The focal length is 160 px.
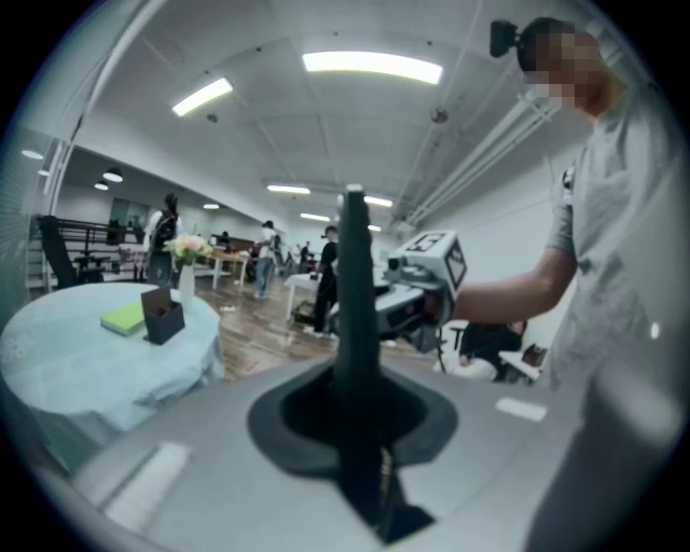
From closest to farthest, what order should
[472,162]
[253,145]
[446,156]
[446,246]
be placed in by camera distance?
1. [446,246]
2. [472,162]
3. [446,156]
4. [253,145]

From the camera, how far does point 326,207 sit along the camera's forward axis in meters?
5.709

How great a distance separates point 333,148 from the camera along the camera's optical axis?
10.194 feet

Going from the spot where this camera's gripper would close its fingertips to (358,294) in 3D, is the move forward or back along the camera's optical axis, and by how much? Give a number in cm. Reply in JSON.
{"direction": "back", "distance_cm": 3.9}

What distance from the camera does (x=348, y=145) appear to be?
294.6cm

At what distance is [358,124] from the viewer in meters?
2.366

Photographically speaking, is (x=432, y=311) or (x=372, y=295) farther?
(x=432, y=311)

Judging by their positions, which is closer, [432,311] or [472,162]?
[432,311]

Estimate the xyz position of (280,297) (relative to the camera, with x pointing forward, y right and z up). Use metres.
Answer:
(3.730, -1.591, -0.511)

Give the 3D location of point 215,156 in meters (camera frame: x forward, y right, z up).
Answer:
(2.776, -3.218, 2.911)

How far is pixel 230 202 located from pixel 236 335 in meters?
4.095

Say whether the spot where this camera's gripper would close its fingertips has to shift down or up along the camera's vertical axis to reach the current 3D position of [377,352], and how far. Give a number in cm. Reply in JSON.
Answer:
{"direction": "up", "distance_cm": 1.9}

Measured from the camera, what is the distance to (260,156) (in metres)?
3.550

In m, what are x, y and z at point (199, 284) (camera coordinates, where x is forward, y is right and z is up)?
(3.110, -3.515, -0.198)

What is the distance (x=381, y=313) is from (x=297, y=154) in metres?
4.713

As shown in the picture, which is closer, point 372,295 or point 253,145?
point 372,295

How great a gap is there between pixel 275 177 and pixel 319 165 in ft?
5.833

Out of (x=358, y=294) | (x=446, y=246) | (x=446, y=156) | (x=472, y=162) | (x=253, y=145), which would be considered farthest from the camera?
(x=253, y=145)

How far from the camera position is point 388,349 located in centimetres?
225.4

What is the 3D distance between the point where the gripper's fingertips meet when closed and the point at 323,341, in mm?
2253

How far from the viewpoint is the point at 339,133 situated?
2659 mm

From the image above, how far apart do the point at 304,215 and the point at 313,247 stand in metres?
1.300

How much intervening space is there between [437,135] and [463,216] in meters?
1.548

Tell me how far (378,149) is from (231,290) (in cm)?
452.8

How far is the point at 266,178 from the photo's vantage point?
4.642 metres

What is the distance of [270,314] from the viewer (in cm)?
265.4

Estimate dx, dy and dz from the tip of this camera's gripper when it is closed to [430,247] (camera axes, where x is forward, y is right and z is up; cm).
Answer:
(7.5, 9.5, 8.8)
